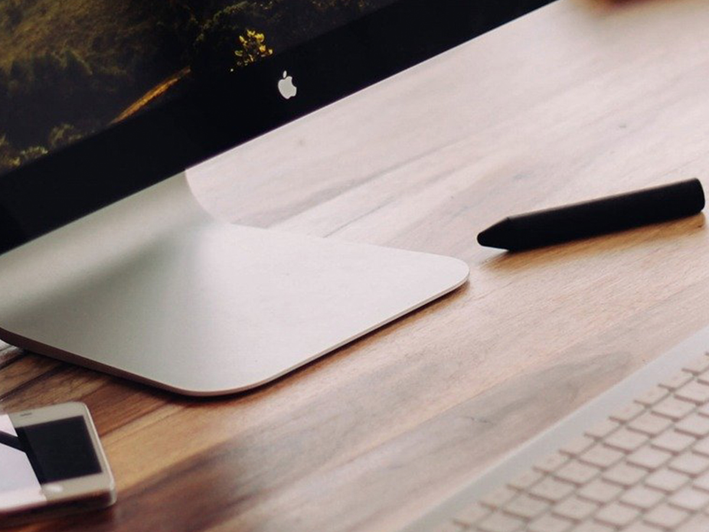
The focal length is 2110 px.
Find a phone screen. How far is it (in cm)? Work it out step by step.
Pixel: (59, 449)
Edges: (18, 434), (100, 465)
Size in pixels = √((100 - 18)² + (465 - 434)²) = 88 px
Physical size ≈ 4.8 cm
Distance from the camera = focal length × physical size / size in pixels = 2110 × 4.8 / 88 = 115.1 cm
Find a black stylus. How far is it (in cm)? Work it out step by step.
Pixel: (595, 217)
Edges: (477, 241), (701, 193)
Size in pixels = √((701 - 477)² + (241 - 193)²) = 229 px
Physical size ≈ 14.3 cm
Distance from the camera = focal length × physical size / size in pixels = 2110 × 14.3 / 229 = 131.8 cm
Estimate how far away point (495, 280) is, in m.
1.281
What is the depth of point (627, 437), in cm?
102.6
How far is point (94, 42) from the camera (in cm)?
117.5
